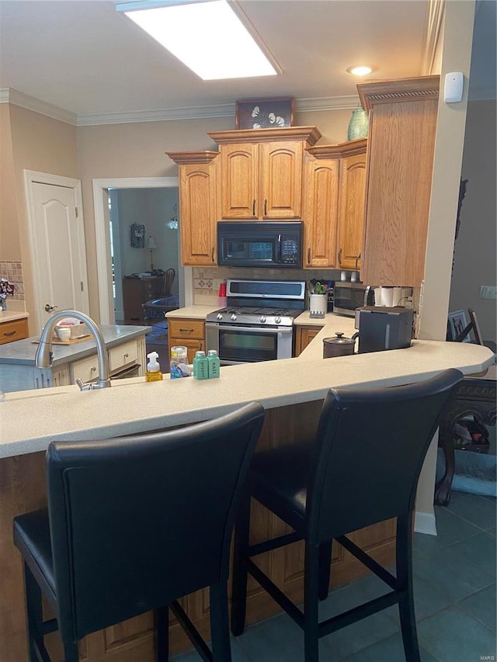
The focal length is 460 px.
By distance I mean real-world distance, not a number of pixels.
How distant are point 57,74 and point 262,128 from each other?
1.64m

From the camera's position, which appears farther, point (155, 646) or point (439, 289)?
point (439, 289)

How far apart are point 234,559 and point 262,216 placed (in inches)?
116

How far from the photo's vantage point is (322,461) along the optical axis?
1.21 meters

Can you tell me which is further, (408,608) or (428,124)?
(428,124)

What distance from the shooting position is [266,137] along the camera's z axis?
12.6 ft

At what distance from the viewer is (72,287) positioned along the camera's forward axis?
15.5 feet

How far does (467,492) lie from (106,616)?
7.84ft

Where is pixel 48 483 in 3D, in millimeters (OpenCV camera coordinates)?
(-366, 278, 836)

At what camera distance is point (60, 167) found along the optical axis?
447 cm

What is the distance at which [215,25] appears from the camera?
8.26ft

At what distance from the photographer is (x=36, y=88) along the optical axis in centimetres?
377

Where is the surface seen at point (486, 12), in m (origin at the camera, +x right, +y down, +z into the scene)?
(1.28, -1.72, 2.46)

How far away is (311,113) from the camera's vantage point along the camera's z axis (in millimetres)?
4055

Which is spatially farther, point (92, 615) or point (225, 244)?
point (225, 244)

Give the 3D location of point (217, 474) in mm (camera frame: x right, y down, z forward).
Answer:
(-69, 315, 1001)

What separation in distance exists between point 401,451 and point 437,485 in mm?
1528

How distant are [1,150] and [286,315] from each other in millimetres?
2862

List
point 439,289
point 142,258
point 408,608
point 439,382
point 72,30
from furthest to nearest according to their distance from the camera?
point 142,258, point 72,30, point 439,289, point 408,608, point 439,382

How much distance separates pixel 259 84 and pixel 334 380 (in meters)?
2.97

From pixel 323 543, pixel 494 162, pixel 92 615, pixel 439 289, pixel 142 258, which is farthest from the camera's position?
pixel 142 258

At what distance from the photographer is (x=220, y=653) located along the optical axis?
46.3 inches

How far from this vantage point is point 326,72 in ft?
11.0
